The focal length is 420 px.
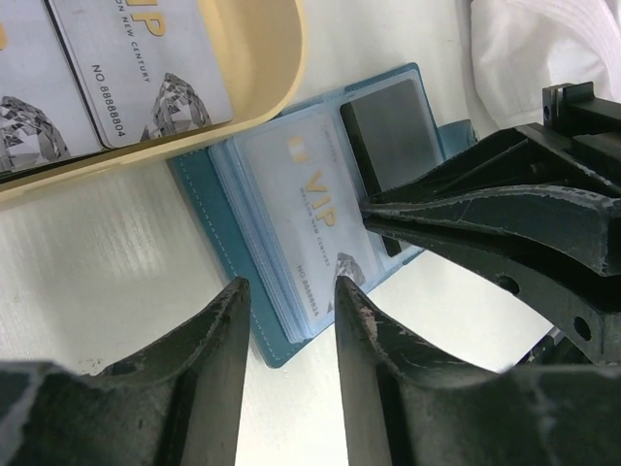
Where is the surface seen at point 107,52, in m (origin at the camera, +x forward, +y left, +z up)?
(0.141, 0.070, 0.062)

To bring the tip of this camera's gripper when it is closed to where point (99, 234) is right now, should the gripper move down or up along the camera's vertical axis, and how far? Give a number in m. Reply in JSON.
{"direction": "up", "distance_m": 0.019}

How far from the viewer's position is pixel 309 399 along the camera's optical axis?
204mm

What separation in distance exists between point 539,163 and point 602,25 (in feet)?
0.826

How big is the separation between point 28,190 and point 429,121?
0.207m

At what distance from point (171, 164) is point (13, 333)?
0.080 meters

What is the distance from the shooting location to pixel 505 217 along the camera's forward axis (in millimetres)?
151

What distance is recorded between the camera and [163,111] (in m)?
0.154

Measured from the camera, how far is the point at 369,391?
7.8 cm

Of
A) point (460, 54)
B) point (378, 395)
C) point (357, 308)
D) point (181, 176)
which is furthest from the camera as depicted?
point (460, 54)

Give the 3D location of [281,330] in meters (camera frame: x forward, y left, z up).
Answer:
(0.188, 0.013, -0.044)

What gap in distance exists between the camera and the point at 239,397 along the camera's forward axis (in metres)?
0.115

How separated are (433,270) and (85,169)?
0.205 meters

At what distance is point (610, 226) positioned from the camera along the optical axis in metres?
0.112

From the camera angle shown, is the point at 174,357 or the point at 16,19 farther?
the point at 16,19

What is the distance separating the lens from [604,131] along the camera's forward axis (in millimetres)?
153

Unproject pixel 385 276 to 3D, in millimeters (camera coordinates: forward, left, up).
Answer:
(224, -40, -23)

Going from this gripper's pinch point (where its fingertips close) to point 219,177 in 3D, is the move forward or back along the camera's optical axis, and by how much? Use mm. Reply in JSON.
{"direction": "forward", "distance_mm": 21}

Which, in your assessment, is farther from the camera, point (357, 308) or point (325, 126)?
point (325, 126)

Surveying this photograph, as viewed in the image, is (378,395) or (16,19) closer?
(378,395)

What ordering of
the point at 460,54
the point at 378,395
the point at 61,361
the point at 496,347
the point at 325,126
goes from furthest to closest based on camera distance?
the point at 496,347 → the point at 460,54 → the point at 325,126 → the point at 61,361 → the point at 378,395

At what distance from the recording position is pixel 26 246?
13.6 centimetres

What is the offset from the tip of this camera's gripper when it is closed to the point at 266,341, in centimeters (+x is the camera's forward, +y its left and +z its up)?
(3.6, 1.3, -2.9)

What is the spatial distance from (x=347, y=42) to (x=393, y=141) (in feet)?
0.189

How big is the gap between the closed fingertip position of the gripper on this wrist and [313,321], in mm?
49

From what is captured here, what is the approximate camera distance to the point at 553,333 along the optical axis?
34.8cm

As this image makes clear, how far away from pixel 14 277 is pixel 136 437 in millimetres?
115
